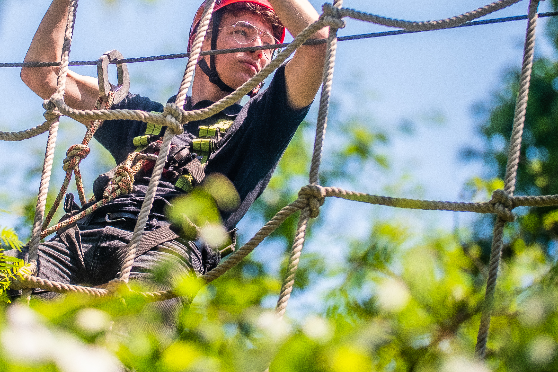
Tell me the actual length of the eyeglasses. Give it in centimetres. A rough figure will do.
14cm
